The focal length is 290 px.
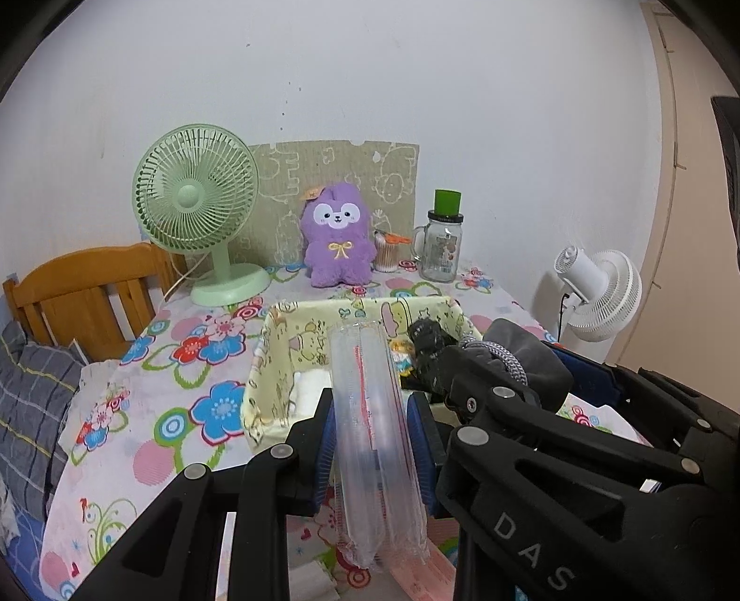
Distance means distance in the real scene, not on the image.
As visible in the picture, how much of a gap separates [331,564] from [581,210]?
1.03 m

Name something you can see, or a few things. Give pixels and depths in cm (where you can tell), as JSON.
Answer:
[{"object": "clear plastic packet", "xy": [373, 445]}, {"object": "fabric box", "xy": [274, 394], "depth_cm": 22.2}]

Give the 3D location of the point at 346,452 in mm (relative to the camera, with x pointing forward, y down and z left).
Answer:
(90, 52, 8)

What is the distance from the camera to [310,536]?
0.17 m

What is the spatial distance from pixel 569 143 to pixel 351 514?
962 millimetres

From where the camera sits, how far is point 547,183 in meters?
0.66

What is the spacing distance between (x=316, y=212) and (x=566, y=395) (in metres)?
0.53

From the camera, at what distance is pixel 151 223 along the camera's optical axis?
35.7cm

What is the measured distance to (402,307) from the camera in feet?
1.00

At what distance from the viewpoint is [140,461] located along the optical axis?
0.632 feet

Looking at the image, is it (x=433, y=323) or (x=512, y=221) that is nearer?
(x=433, y=323)

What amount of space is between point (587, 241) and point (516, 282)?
13.33 inches

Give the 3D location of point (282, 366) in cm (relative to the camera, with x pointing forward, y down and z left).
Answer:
(27.3, 6.5, 8.7)

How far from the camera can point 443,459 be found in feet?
0.21

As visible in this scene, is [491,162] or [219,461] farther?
[491,162]

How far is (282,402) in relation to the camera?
241mm

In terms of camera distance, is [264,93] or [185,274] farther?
[185,274]

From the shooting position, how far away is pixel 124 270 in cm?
54.0
